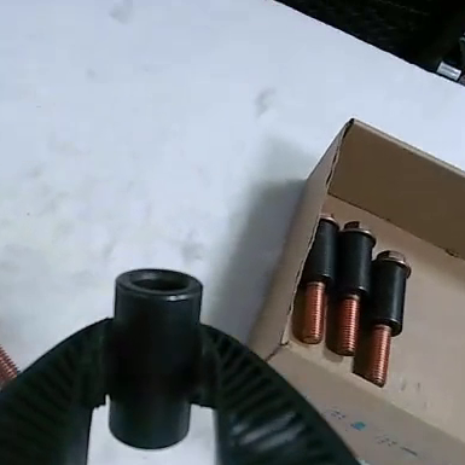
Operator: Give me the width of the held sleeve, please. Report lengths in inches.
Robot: 1
